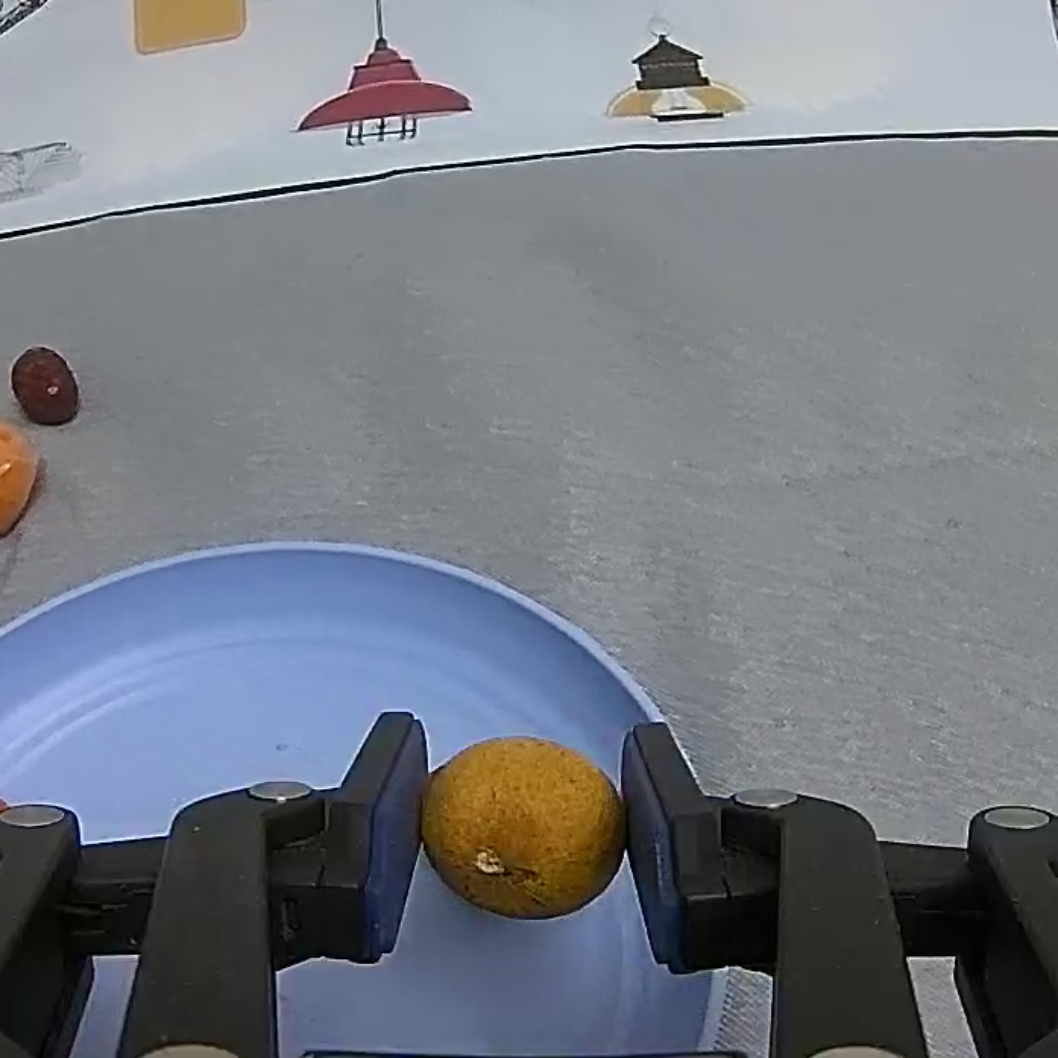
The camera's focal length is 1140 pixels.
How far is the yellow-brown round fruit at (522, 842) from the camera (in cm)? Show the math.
Actual size ~ 2.2 cm
Opposite edges: (522, 736), (522, 919)
Size in the image = 919 - 736 = 183 px
Depth = focal length * actual size / size in the image = 1140 * 2.2 / 183 = 13.7 cm
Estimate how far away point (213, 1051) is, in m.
0.06
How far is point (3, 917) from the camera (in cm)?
7.2
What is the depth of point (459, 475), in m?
0.33
